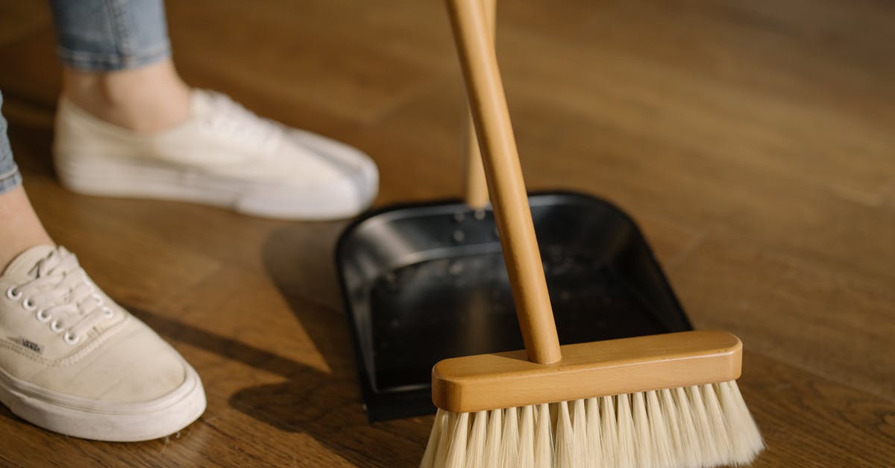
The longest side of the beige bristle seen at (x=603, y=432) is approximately 20.5 centimeters.
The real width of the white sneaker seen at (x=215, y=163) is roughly 8.9 centimeters.
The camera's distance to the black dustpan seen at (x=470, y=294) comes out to 106.6 centimeters.
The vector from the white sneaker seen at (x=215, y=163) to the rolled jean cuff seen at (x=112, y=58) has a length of 11.9 centimeters.
